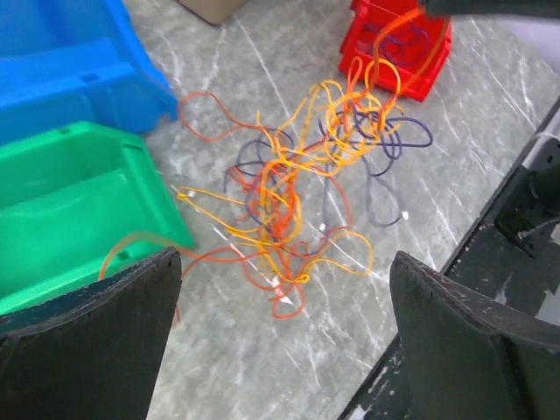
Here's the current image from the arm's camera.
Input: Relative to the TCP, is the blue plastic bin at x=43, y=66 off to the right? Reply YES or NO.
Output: NO.
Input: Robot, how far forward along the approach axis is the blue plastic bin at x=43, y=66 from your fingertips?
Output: About 28.0 centimeters.
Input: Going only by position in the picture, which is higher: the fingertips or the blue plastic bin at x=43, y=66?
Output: The blue plastic bin at x=43, y=66.
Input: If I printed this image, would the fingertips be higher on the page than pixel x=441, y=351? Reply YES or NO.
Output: YES.
